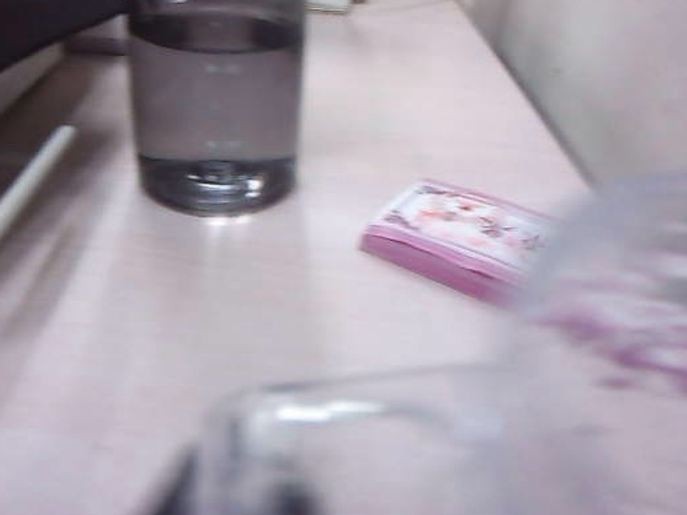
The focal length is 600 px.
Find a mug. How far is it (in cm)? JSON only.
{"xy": [417, 451], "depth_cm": 15.3}
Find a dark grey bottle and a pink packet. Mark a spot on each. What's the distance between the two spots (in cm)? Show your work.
Dark grey bottle: at (215, 79), depth ≈ 21.8 cm
Pink packet: at (456, 233), depth ≈ 22.8 cm
Gap across the image ≈ 10.5 cm
Depth gap = 22.8 − 21.8 = 1.0 cm
Straight-line distance = √(gap across the image² + depth gap²) = √(10.5² + 1.0²) = 10.5 cm
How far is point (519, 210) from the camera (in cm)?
24.4
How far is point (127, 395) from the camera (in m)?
0.169
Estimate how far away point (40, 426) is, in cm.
16.0
